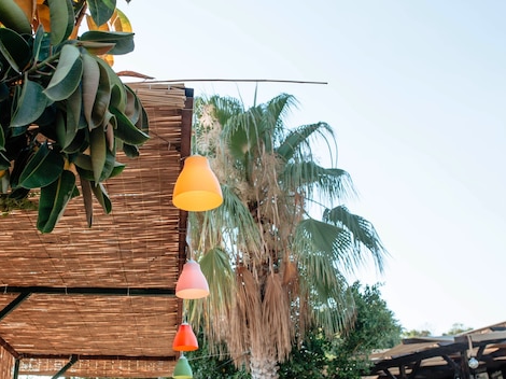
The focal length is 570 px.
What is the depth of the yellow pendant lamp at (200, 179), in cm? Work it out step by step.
Edge pixels: (197, 154), (197, 212)
Actual span ≈ 23.1 cm
Apparent span = 212 - 154 = 58 px
Depth = focal length × actual span / apparent span = 570 × 23.1 / 58 = 227.0 cm
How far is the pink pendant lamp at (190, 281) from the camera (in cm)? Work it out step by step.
Edge pixels: (192, 259), (192, 299)
Actual span ≈ 22.5 cm
Apparent span = 299 - 259 = 40 px
Depth = focal length × actual span / apparent span = 570 × 22.5 / 40 = 320.6 cm
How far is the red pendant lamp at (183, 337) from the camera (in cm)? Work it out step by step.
Edge pixels: (185, 322), (185, 352)
Actual span ≈ 22.1 cm
Apparent span = 352 - 322 = 30 px
Depth = focal length × actual span / apparent span = 570 × 22.1 / 30 = 419.9 cm
